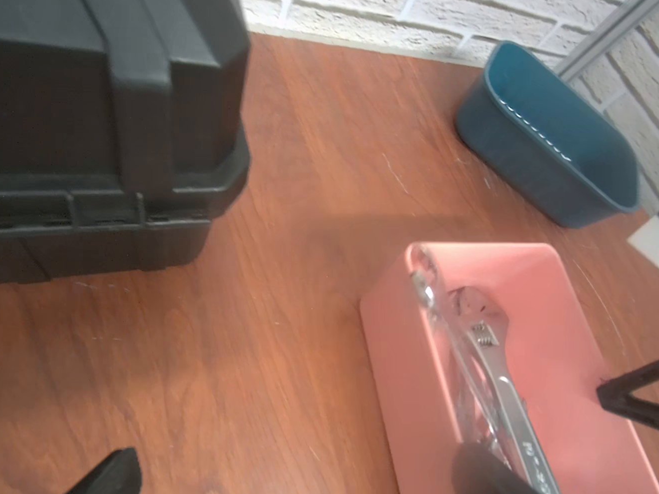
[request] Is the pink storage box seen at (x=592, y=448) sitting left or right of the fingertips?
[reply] right
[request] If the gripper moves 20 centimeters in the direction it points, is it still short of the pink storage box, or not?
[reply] no
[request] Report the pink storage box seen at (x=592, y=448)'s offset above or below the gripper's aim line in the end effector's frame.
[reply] 14.5 centimeters down
